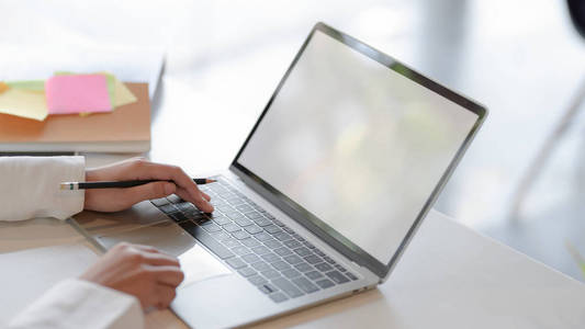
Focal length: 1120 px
What's the physical length of the pink sticky note at pixel x=77, y=94? Use a full sentence.
Measured end to end, the pink sticky note at pixel x=77, y=94 is approximately 0.08 m.
